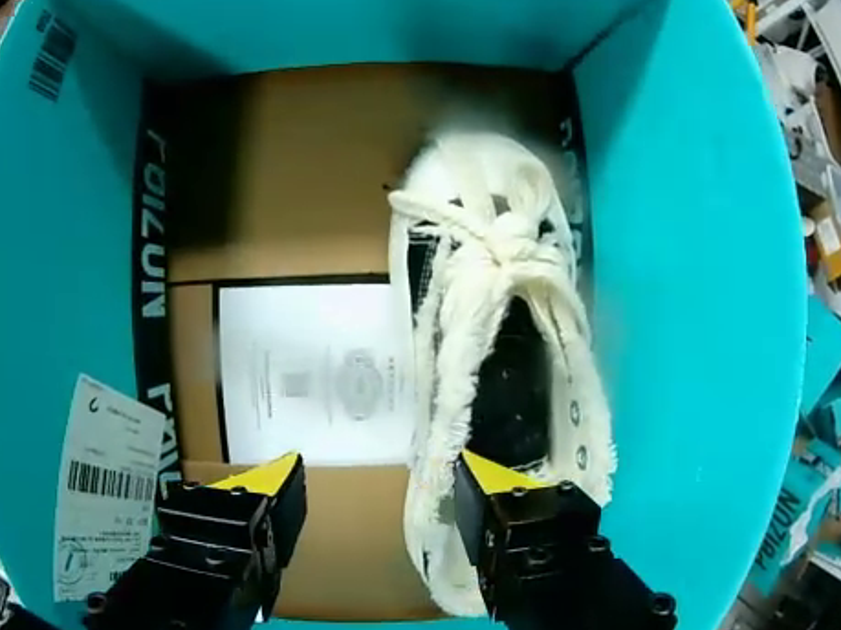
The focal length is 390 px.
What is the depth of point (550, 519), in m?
0.072
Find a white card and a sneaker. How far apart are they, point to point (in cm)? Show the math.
White card: pixel (314, 356), depth: about 22.0 cm
Sneaker: pixel (464, 282), depth: about 14.2 cm
Offset in the image plane: about 7.8 cm
Depth offset = 22.0 - 14.2 = 7.8 cm
Distance = sqrt(offset in the image plane^2 + depth offset^2) = sqrt(7.8^2 + 7.8^2) = 11.0 cm
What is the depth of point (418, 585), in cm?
22.3
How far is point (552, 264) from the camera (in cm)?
13.6
